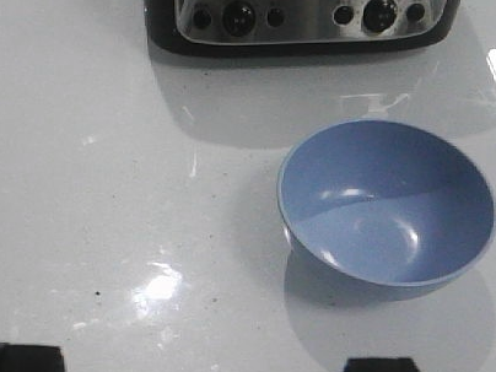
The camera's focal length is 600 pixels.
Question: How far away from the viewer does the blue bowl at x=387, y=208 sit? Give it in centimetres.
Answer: 43.1

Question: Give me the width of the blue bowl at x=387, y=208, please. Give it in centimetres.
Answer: 13.3

